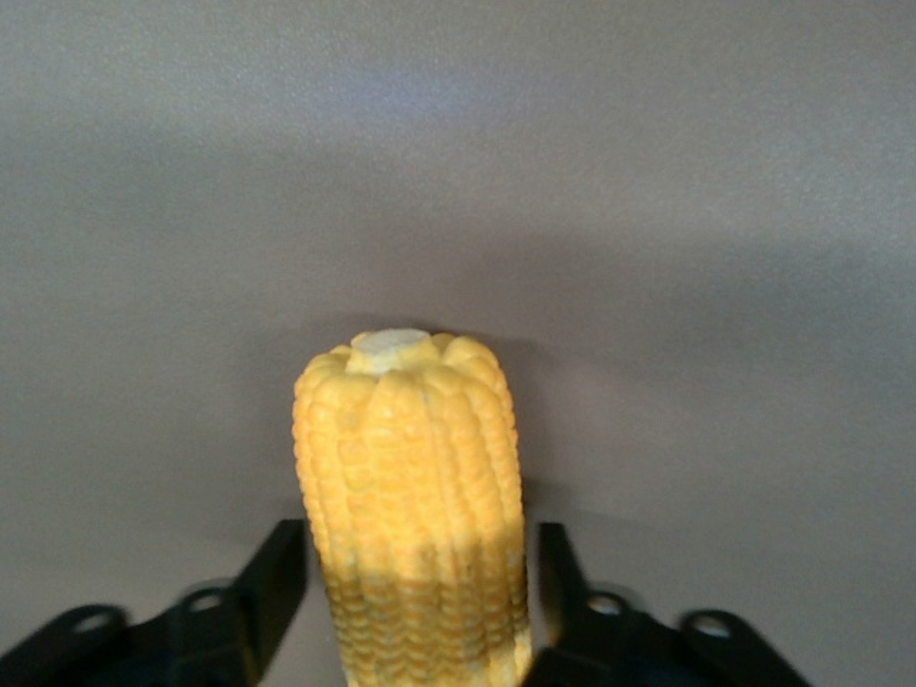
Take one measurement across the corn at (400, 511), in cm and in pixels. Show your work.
Physical size ≈ 4.7 cm
Opposite edges: (308, 518), (523, 502)
Size in the image = sqrt((523 - 308)^2 + (518 - 502)^2) = 216 px
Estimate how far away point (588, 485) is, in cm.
15.3
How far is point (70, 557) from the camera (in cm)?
17.6
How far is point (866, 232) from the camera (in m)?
0.129
